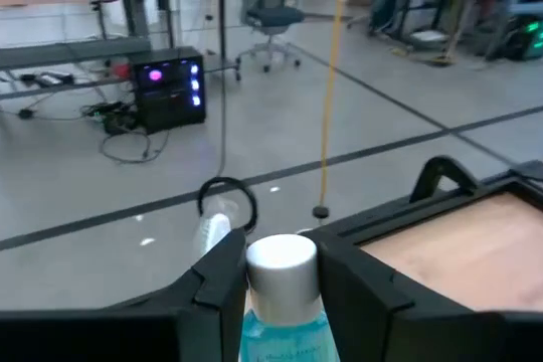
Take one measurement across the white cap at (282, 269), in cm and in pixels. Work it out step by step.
True size ≈ 2.8 cm
Endpoints: (280, 234), (287, 324)
Size in the image = √((287 − 280)² + (324 − 234)²) = 90 px
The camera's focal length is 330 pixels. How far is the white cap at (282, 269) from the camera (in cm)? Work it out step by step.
Depth = focal length × true size / size in the image = 330 × 2.8 / 90 = 10.3 cm
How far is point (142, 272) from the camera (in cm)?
133.3
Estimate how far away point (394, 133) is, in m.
2.267
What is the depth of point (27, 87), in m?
2.237
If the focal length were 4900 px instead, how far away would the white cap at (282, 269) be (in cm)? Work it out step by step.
Depth = focal length × true size / size in the image = 4900 × 2.8 / 90 = 152.4 cm
